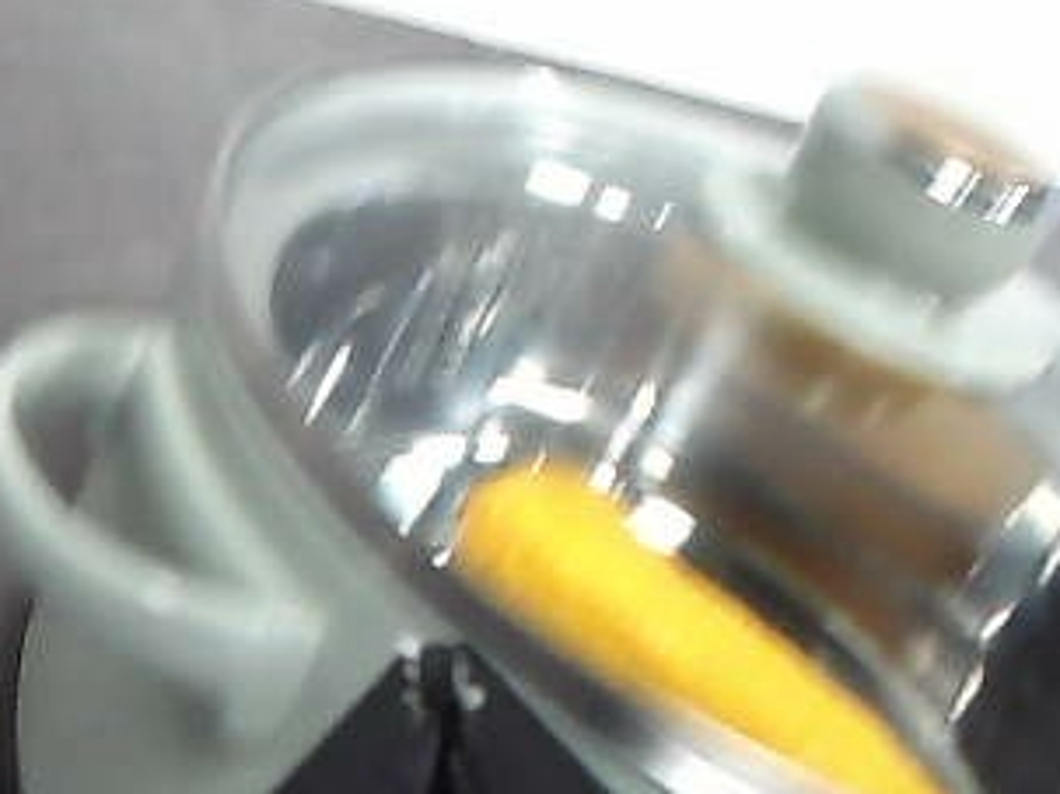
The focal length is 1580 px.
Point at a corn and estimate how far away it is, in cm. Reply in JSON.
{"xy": [694, 638], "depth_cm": 32.9}
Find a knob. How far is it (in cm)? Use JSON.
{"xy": [911, 197], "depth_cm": 26.6}
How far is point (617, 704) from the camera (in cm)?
21.2
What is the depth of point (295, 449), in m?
0.236
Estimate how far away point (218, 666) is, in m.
0.226
